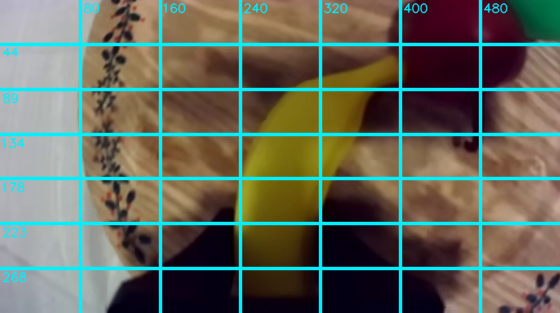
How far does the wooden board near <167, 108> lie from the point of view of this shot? 148 mm
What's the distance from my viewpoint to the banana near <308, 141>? 118 mm
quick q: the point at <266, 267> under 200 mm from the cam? yes
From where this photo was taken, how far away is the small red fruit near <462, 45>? 90 mm
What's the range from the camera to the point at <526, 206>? 120 mm
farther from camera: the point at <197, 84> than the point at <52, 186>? no
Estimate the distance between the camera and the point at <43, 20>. 170 mm
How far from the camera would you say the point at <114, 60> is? 148 mm
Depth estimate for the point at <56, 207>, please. 173 mm
